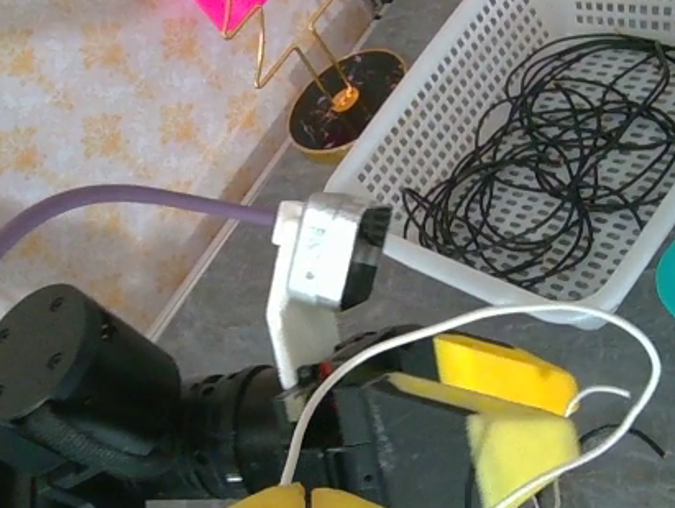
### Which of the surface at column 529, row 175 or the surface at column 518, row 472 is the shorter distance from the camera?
the surface at column 518, row 472

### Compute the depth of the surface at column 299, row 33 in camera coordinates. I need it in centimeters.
84.7cm

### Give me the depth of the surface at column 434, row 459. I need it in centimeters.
20.4cm

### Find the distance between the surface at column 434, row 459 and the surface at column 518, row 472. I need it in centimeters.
2.6cm

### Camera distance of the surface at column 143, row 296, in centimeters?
79.7cm

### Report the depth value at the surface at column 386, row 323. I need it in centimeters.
57.9cm

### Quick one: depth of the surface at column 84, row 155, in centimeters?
69.4cm

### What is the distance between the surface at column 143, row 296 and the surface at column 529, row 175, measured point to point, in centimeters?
48.4cm

